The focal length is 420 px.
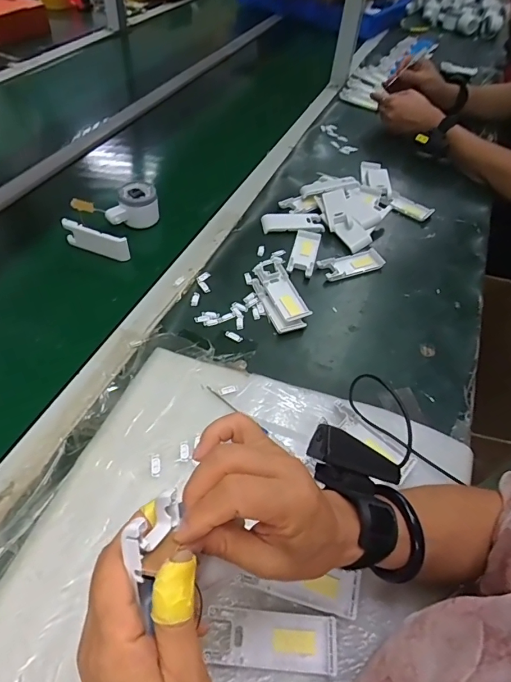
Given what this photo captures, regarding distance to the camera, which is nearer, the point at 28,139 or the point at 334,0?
the point at 334,0

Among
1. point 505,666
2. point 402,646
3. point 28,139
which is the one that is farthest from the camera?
point 28,139

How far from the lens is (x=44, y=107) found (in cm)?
142.9

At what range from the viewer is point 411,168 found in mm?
913

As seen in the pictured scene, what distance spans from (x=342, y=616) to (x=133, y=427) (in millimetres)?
265

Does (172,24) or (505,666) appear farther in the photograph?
(172,24)

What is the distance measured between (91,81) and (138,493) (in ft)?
4.693

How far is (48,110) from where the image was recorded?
4.703ft

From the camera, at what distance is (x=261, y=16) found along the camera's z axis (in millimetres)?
1427

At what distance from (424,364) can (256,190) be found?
0.419 metres

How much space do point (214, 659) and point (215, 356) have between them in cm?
30.8

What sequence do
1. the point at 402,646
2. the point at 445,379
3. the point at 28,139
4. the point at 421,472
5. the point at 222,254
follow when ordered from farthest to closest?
the point at 28,139 > the point at 222,254 > the point at 445,379 > the point at 421,472 > the point at 402,646

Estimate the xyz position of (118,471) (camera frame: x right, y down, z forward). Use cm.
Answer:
(-13.5, 12.9, 41.8)

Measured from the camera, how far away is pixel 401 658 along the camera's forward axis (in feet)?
0.901

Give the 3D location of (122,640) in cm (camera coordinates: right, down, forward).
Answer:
(-6.2, 13.9, 19.7)

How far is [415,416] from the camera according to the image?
0.500 m

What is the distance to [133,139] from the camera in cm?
140.3

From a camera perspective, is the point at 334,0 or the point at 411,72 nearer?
the point at 411,72

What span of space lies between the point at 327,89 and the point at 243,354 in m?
0.872

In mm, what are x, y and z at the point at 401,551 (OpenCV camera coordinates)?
(108, 156, 313)

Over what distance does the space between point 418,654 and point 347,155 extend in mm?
851

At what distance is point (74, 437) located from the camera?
1.451 ft

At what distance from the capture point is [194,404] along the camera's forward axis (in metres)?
0.482
